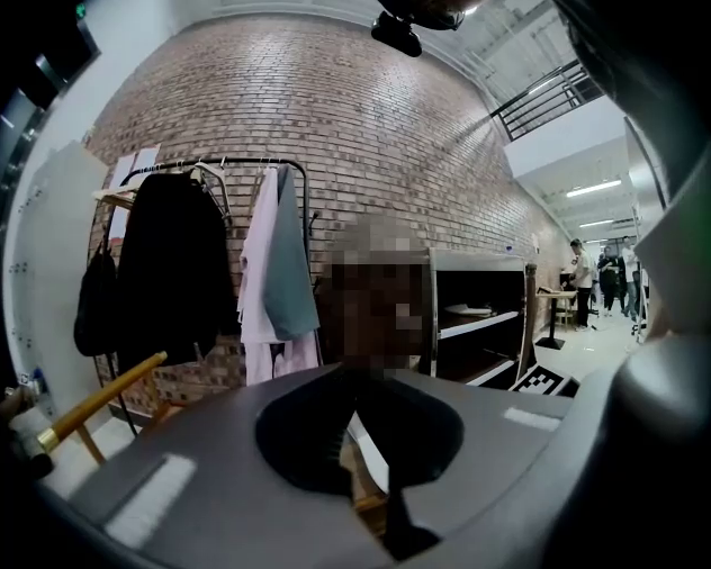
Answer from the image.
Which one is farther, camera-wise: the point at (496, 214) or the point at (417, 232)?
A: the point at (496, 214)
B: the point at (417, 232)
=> A
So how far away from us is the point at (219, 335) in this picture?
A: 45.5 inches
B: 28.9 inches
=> B
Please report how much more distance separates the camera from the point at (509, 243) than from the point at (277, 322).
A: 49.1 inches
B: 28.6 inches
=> A
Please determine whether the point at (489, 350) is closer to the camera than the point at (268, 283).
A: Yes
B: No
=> B
